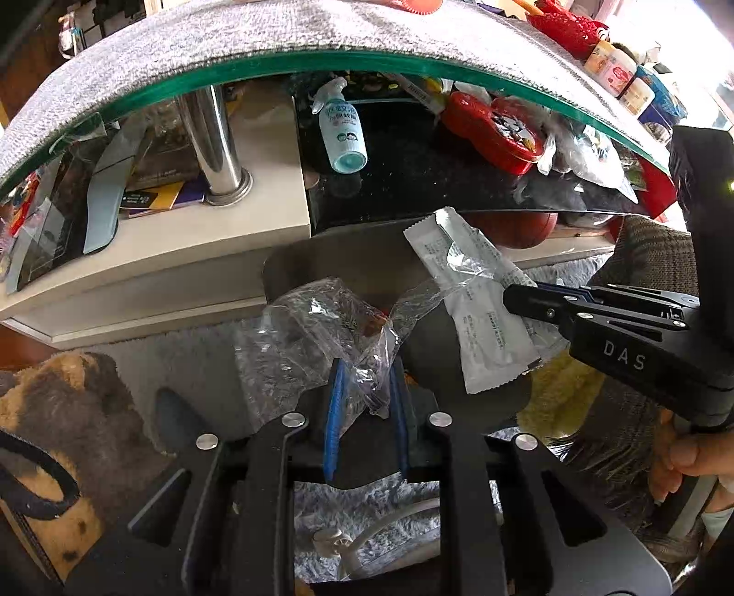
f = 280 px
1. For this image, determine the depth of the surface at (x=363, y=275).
22.3 centimeters
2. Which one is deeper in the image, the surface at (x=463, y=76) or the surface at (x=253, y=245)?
The surface at (x=253, y=245)
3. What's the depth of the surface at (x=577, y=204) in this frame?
37.3 centimeters
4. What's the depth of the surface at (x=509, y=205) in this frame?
31.6 centimeters
